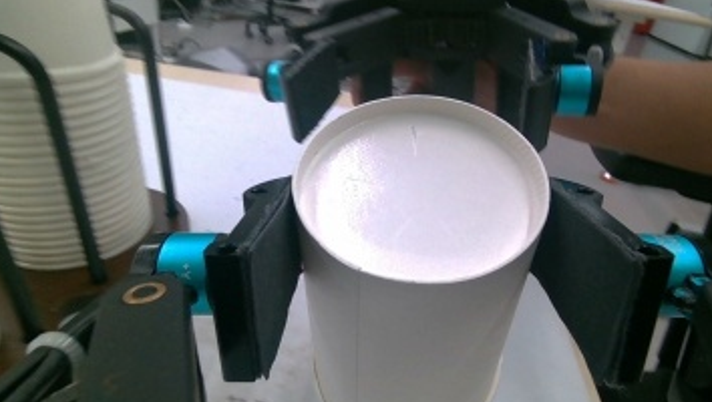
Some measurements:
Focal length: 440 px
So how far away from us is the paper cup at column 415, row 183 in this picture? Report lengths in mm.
89
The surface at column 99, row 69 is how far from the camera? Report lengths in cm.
20.1
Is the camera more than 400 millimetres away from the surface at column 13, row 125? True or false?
False
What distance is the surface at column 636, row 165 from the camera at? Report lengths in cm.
33.3
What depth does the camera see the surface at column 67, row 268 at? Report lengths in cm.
22.8
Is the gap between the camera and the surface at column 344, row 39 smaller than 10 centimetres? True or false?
False
